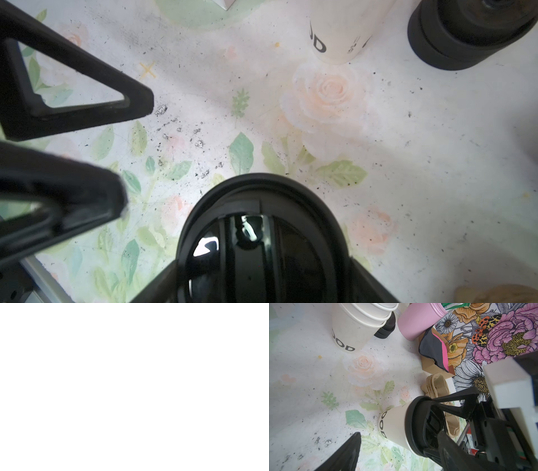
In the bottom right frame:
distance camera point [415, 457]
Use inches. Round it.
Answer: 11
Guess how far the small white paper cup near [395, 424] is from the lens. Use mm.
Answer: 169
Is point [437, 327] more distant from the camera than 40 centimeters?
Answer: yes
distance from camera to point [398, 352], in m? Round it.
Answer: 0.34
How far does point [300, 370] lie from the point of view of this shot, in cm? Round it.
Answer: 17
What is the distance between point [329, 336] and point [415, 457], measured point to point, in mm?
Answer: 367
